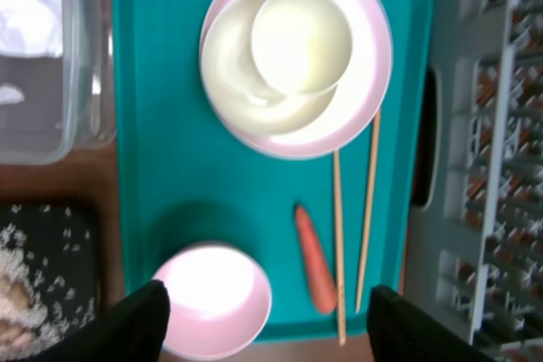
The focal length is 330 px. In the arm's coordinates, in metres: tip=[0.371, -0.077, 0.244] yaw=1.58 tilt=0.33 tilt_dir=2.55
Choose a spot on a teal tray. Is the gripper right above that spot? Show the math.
Teal tray: at (209, 191)
Spot straight below the gripper: (222, 171)
Gap right in the picture ~ -0.013 m
Gap up in the picture ~ -0.020 m
Picture right, in the arm's axes = (cos(yaw), sin(yaw)) = (cos(1.58), sin(1.58)) = (-0.009, 1.000)
Picture up, in the arm's axes = (-sin(yaw), cos(yaw)) = (-1.000, -0.009)
Move = gap right * picture right + gap up * picture up = -0.013 * (-0.009, 1.000) + (-0.020) * (-1.000, -0.009) = (0.020, -0.013) m
Target = tip + move = (0.371, -0.077) + (0.020, -0.013) = (0.391, -0.090) m
Distance to move = sqrt(0.020**2 + (-0.013)**2) = 0.024 m
Lined up (within 0.02 m)? 0.024 >= 0.02, so no
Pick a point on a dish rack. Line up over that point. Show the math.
Dish rack: at (522, 104)
Spot straight below the gripper: (222, 171)
Gap right in the picture ~ 0.335 m
Gap up in the picture ~ 0.074 m
Picture right, in the arm's axes = (cos(yaw), sin(yaw)) = (cos(1.58), sin(1.58)) = (-0.009, 1.000)
Picture up, in the arm's axes = (-sin(yaw), cos(yaw)) = (-1.000, -0.009)
Move = gap right * picture right + gap up * picture up = 0.335 * (-0.009, 1.000) + 0.074 * (-1.000, -0.009) = (-0.077, 0.334) m
Target = tip + move = (0.371, -0.077) + (-0.077, 0.334) = (0.294, 0.257) m
Distance to move = sqrt((-0.077)**2 + 0.334**2) = 0.343 m
Lined up before moving (within 0.02 m)? 0.343 >= 0.02, so no
